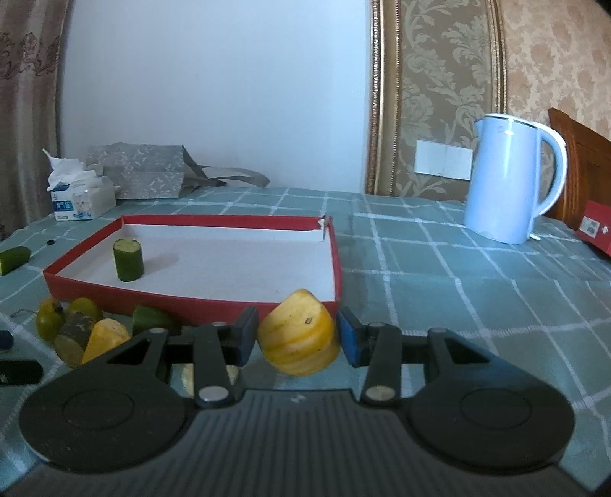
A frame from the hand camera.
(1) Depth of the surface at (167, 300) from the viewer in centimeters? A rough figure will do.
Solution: around 21 cm
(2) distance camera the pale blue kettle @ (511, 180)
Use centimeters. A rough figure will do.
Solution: around 40 cm
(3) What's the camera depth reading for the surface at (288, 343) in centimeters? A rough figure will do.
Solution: around 12 cm
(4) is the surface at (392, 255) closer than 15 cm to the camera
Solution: no
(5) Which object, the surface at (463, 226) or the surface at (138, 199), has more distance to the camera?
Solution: the surface at (138, 199)
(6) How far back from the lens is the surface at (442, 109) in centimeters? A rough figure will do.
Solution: around 63 cm
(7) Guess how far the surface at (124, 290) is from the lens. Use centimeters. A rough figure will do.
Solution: around 21 cm
